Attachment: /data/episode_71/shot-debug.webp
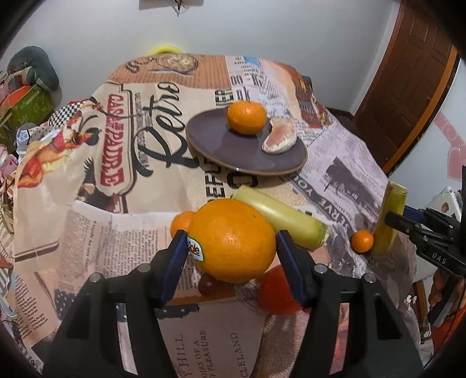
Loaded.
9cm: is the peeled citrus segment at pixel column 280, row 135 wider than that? no
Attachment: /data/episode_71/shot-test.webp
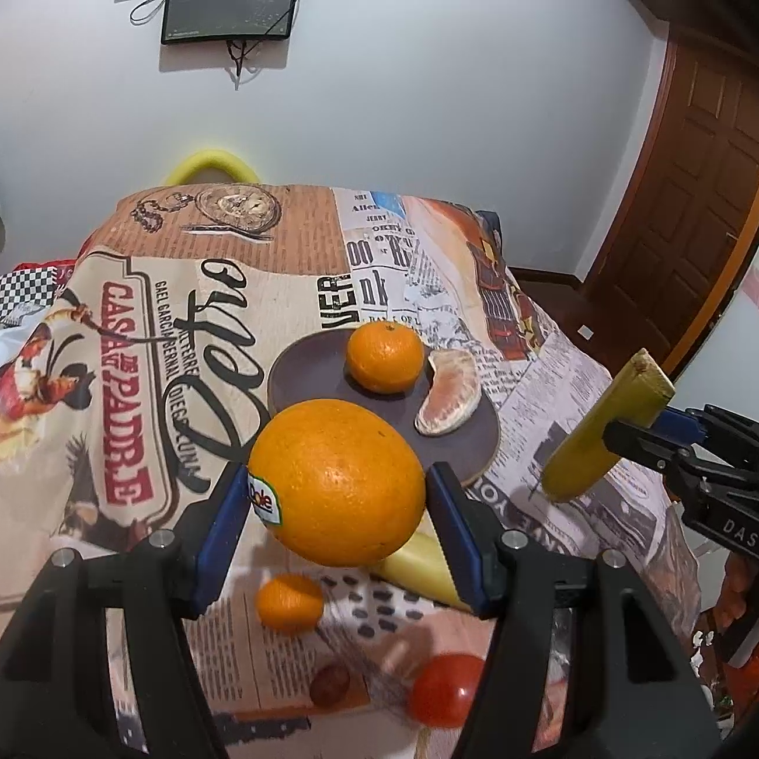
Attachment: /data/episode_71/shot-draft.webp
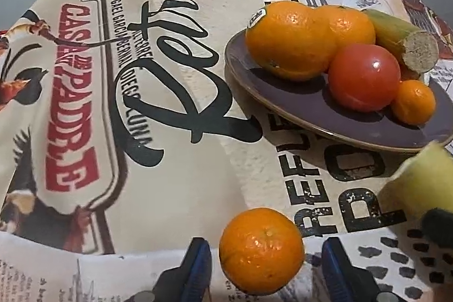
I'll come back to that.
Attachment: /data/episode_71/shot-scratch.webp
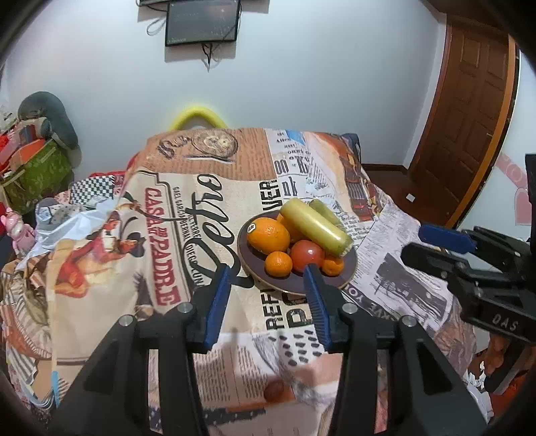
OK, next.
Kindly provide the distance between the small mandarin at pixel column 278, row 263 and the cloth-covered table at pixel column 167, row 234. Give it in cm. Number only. 19.9
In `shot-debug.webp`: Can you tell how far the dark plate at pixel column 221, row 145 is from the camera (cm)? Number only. 25.7
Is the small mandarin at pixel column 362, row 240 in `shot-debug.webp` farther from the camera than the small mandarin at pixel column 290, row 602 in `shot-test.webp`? yes
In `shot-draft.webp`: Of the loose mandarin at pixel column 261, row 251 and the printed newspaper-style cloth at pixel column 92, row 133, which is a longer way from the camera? printed newspaper-style cloth
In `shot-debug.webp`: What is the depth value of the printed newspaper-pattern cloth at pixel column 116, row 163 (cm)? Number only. 21.5
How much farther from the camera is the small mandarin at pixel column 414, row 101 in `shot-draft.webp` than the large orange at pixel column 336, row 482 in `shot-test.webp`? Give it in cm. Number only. 7.5
